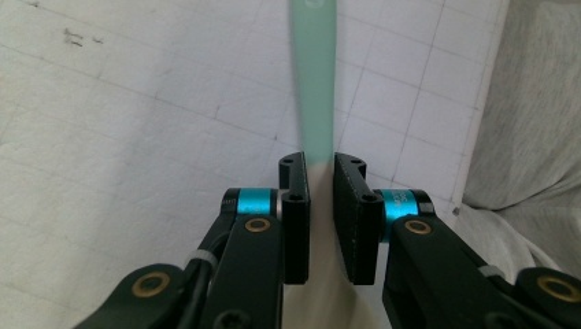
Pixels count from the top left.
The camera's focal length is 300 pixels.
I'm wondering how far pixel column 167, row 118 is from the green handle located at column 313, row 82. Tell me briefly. Estimated: 5.8 centimetres.
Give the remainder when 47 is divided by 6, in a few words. The remainder is 5
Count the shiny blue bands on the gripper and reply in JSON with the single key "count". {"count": 2}
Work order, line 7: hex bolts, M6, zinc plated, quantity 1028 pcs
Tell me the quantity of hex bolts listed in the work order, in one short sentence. The work order lists 1028 pcs of hex bolts.
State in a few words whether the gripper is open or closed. Nearly closed, with a narrow gap
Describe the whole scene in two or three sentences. A black gripper with blue accents reaches in from the bottom of the view, its jaws on either side of a long object that is pale green at the top and off-white lower down. Beneath it is a white surface marked with faint grid lines. Grey fabric is visible along the right side.
